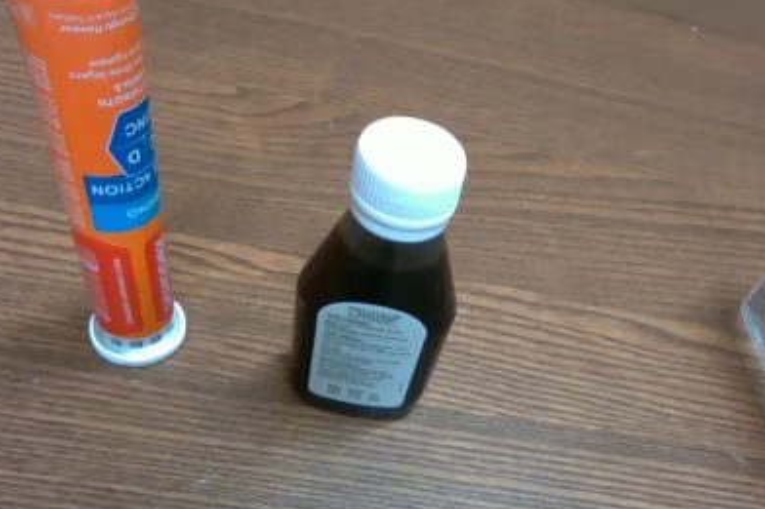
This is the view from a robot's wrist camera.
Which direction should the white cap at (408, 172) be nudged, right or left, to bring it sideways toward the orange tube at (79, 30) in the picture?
left
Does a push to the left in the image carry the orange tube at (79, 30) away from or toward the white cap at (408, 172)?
away from
